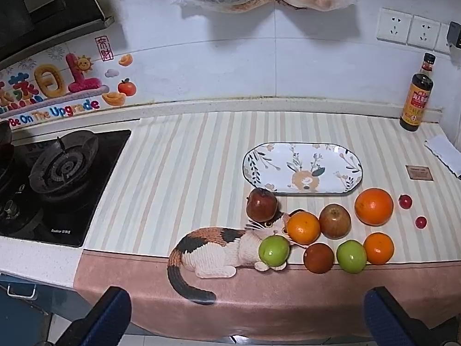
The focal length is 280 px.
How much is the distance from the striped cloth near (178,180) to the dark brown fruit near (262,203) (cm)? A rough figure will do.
24 centimeters.
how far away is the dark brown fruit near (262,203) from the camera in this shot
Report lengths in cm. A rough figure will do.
55 centimeters.
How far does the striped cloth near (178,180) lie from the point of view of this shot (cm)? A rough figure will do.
68 centimeters.
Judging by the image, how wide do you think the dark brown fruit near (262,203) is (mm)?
61 millimeters.
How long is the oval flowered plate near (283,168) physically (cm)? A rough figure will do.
28 centimeters.
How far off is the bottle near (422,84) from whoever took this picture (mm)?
609 millimeters.
